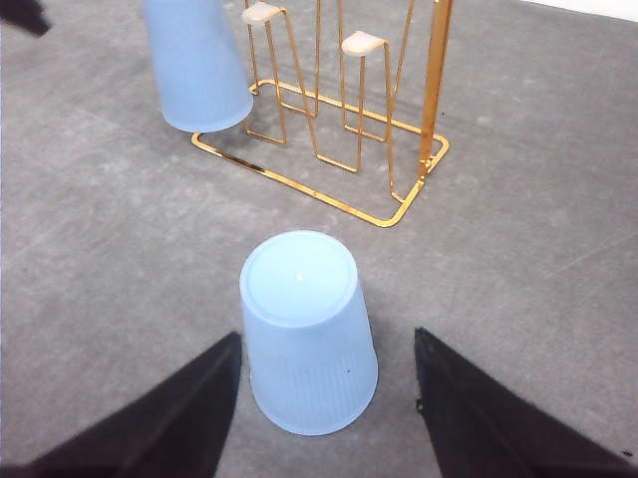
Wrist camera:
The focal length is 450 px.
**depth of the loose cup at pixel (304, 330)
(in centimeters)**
20.3

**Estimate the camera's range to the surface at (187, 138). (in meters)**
0.458

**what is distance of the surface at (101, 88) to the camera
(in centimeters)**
52.5

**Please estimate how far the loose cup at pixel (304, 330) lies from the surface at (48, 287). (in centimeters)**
25.2

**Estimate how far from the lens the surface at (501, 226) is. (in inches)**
14.4

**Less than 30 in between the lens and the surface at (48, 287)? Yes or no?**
yes

